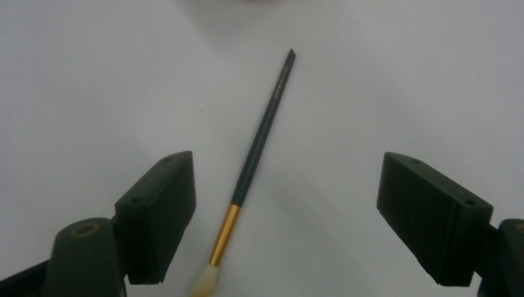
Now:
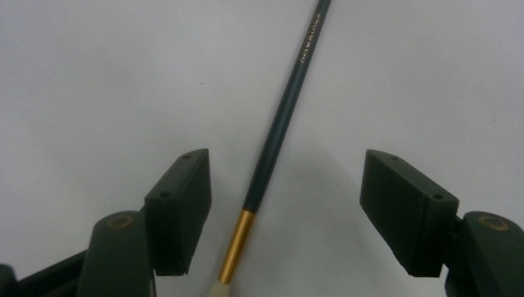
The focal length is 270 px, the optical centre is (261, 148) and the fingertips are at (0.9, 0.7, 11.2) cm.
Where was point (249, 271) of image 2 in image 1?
[235, 258]
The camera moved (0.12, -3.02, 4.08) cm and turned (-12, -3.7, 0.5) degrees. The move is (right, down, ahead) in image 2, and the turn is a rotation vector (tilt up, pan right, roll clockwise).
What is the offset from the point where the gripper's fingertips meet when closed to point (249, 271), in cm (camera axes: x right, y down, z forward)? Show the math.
In image 1: (235, 258)
Lens distortion: small
Without the rotation = (235, 258) rotated by (12, 3.7, -0.5) degrees = (254, 196)
Parallax in y = 196 − 271 = -75 px
Pixels from centre = 196 − 148 = 48 px
Depth = (focal length × move down − pixels from centre × move ahead) / parallax = (270 × (-3.02) − 48 × 4.08) / (-75) = (-815.4 − 195.84) / (-75) = -1011.24 / (-75) = 13.5 cm
Right of the camera = (x − centre x) × depth / focal length = (249 − 261) × 13.5 / 270 = -0.6 cm
Down from the camera = (y − centre y) × depth / focal length = (271 − 148) × 13.5 / 270 = 6.2 cm
From the fingertips = (right, down, depth) − fingertips = (-0.6, 6.2, 13.5) − (0.9, 0.7, 11.2) = (-1.5, 5.5, 2.3) cm
Between the fingers? no
